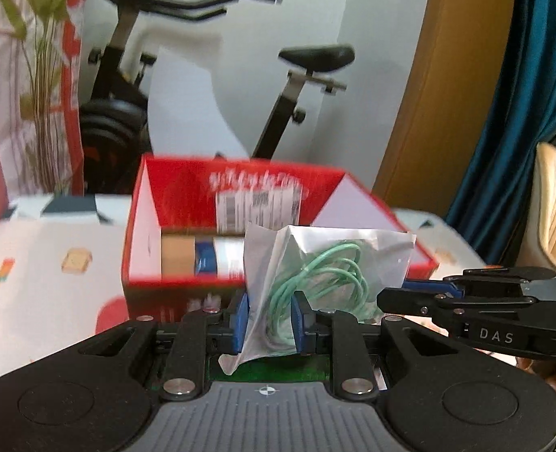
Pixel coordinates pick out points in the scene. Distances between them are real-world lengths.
Any idea how far pixel (181,16) is from pixel (184,46)?
about 0.130 m

Please report the distance between the lens and pixel (405,299).
about 0.179 m

Of pixel (415,185) and pixel (254,51), which has the smaller depth?
pixel (415,185)

I want to know how far pixel (184,46) is from the camera.
about 0.948 m

Compare pixel (181,16) with pixel (143,199): which one is closer to the camera?
pixel (143,199)

Camera-to-pixel (118,291) range?
about 0.320 m

Measure pixel (415,185) to pixel (405,299), straight line.
about 0.741 m

